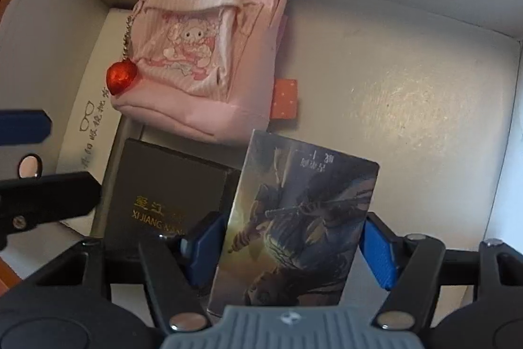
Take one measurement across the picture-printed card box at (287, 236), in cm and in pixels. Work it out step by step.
Real size ≈ 5.0 cm
Opposite edges: (228, 221), (355, 255)
Size in the image = √((355 - 228)² + (255 - 221)²) = 131 px
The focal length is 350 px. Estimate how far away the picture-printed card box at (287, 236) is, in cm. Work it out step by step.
Depth = focal length × real size / size in the image = 350 × 5.0 / 131 = 13.4 cm
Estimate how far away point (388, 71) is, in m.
0.207
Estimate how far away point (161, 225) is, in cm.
18.4
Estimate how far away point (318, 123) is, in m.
0.210
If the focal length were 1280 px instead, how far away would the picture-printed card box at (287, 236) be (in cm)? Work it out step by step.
Depth = focal length × real size / size in the image = 1280 × 5.0 / 131 = 48.9 cm
